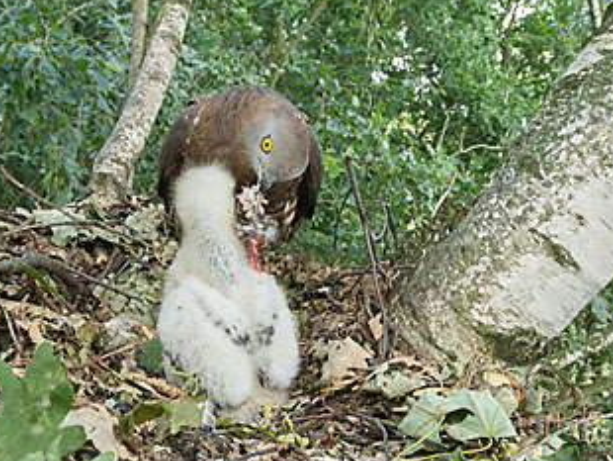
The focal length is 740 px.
[request] Need the closer of the dead stick at (x=372, y=260) and the birch tree trunk at (x=151, y=76) to the camera.
[reply] dead stick
[request] Does the spot at pixel (x=173, y=16) appear deeper in the image than the spot at pixel (x=254, y=167)? Reply YES or NO.
[reply] YES
[request] Could you estimate how far the white downy chick is from the camera? Measure in centimetres. Number only.
[reply] 79
[request] For my depth test, please say which of the spot at pixel (x=50, y=50) and the spot at pixel (x=592, y=95) is the farther object.
[reply] spot at pixel (x=50, y=50)
